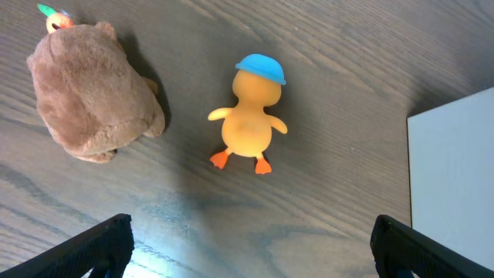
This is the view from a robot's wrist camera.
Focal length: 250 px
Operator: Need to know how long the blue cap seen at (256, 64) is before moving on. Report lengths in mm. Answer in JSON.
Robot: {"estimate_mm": 42}
